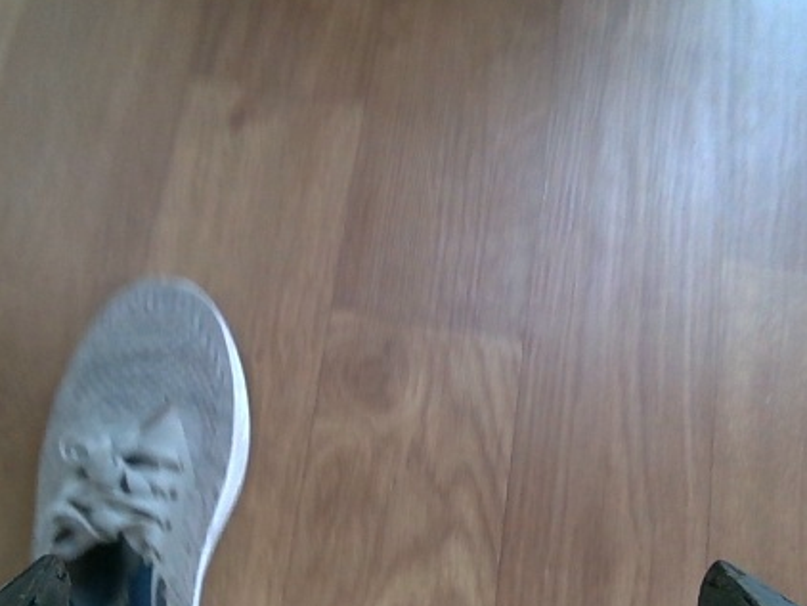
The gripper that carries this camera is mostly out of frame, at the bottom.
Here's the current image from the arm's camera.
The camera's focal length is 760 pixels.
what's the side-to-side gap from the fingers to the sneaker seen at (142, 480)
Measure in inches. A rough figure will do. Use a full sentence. Measured left/right from the fingertips, the sneaker seen at (142, 480) sits 3 in to the left.
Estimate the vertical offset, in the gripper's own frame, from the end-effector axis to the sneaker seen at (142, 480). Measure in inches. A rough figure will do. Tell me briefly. Shift 4 in down.
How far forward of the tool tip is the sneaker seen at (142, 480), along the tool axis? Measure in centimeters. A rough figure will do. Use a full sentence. The gripper's remaining advance to be level with the sneaker seen at (142, 480) is 17 cm.
